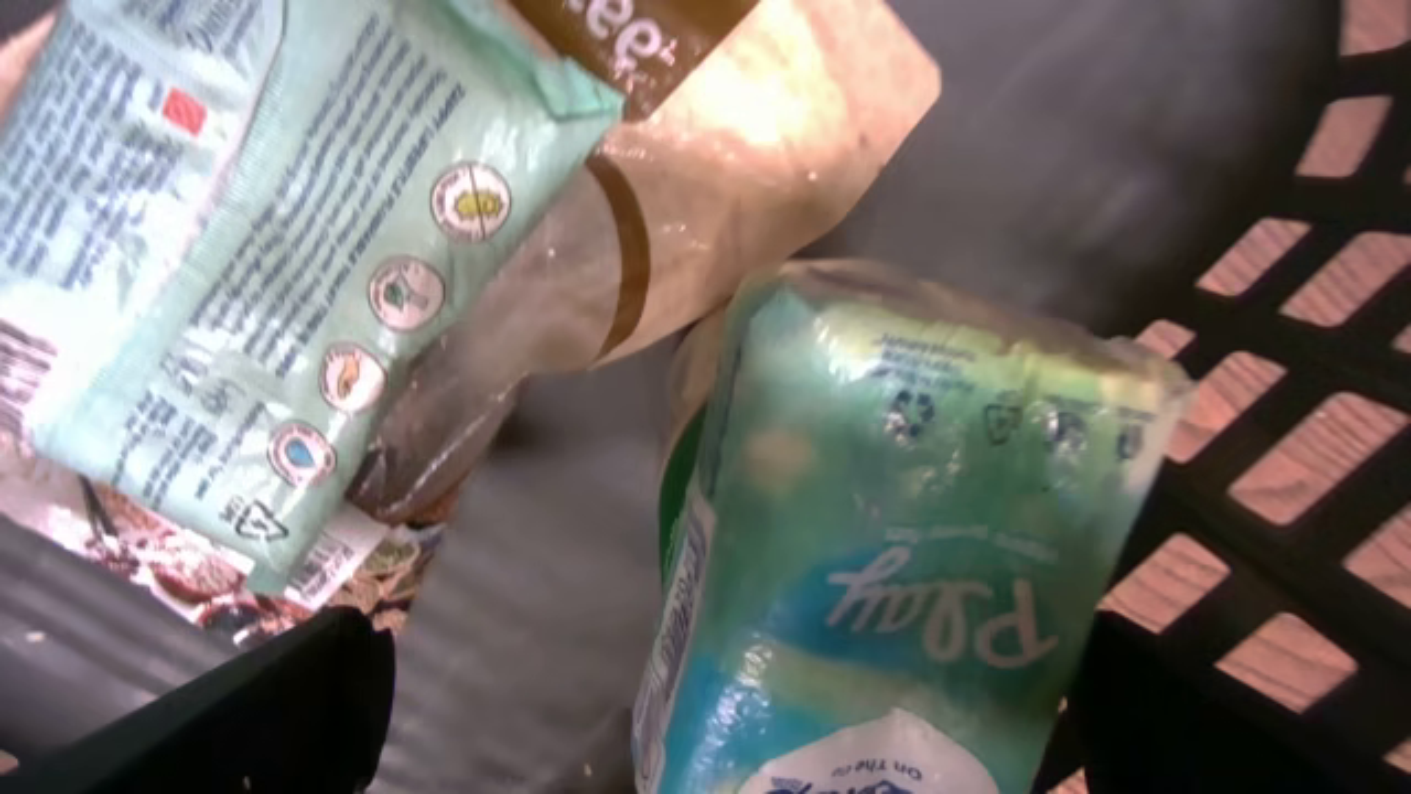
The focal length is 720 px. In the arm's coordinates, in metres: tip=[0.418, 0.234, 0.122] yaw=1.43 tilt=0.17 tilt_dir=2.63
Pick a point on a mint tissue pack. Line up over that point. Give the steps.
Mint tissue pack: pixel (933, 431)
Going straight down, the gripper lands at: (700, 643)
Error right in the image ≈ 0.029 m
Error up in the image ≈ 0.030 m
Image right, in the arm's axes = (cos(yaw), sin(yaw)) = (cos(1.43), sin(1.43)) = (0.140, 0.990)
Image up, in the arm's axes = (-sin(yaw), cos(yaw)) = (-0.990, 0.140)
Move = error right × image right + error up × image up = 0.029 × (0.140, 0.990) + 0.030 × (-0.990, 0.140) = (-0.026, 0.033) m
New position = tip + move = (0.418, 0.234) + (-0.026, 0.033) = (0.392, 0.267) m
Length of the move = √((-0.026)² + 0.033²) = 0.042 m
Already lined up (within 0.02 m)? 0.042 ≥ 0.02, so no
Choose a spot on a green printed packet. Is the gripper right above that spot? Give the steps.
Green printed packet: pixel (287, 162)
Going straight down, the gripper lands at: (700, 643)
Error right in the image ≈ -0.075 m
Error up in the image ≈ 0.062 m
Image right, in the arm's axes = (cos(yaw), sin(yaw)) = (cos(1.43), sin(1.43)) = (0.140, 0.990)
Image up, in the arm's axes = (-sin(yaw), cos(yaw)) = (-0.990, 0.140)
Move = error right × image right + error up × image up = -0.075 × (0.140, 0.990) + 0.062 × (-0.990, 0.140) = (-0.072, -0.066) m
New position = tip + move = (0.418, 0.234) + (-0.072, -0.066) = (0.346, 0.168) m
Length of the move = √((-0.072)² + (-0.066)²) = 0.098 m
Lined up (within 0.02 m)? 0.098 ≥ 0.02, so no
